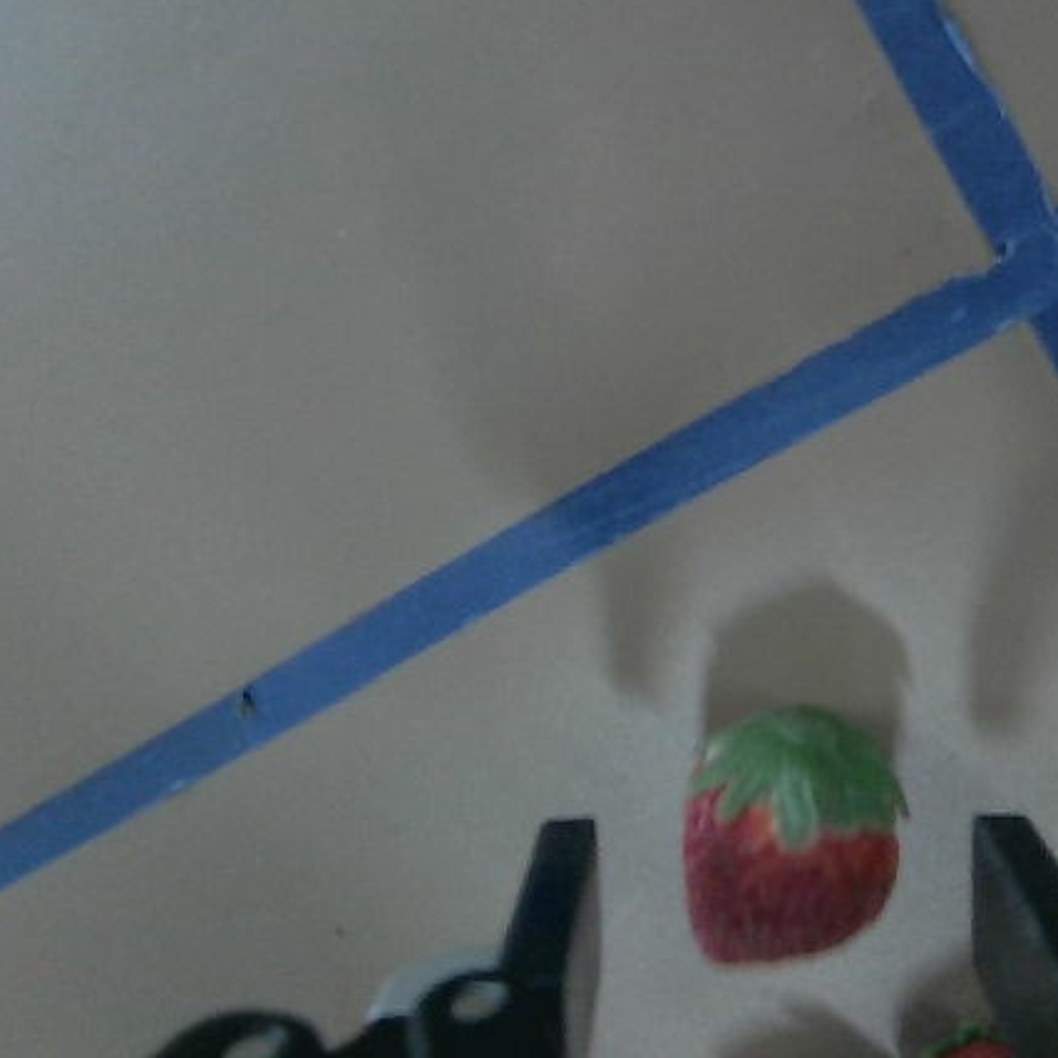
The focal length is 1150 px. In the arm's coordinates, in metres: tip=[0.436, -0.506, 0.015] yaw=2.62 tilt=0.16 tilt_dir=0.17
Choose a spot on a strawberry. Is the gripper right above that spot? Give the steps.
Strawberry: at (795, 795)
Going straight down, the gripper lands at: (784, 881)
Gap right in the image ≈ 0.002 m
Gap up in the image ≈ 0.014 m
Image right, in the arm's axes = (cos(yaw), sin(yaw)) = (cos(2.62), sin(2.62)) = (-0.867, 0.498)
Image up, in the arm's axes = (-sin(yaw), cos(yaw)) = (-0.498, -0.867)
Move = gap right × image right + gap up × image up = 0.002 × (-0.867, 0.498) + 0.014 × (-0.498, -0.867) = (-0.009, -0.011) m
New position = tip + move = (0.436, -0.506) + (-0.009, -0.011) = (0.427, -0.517) m
Distance to move = √((-0.009)² + (-0.011)²) = 0.014 m
Lined up (within 0.02 m)? 0.014 < 0.02, so yes
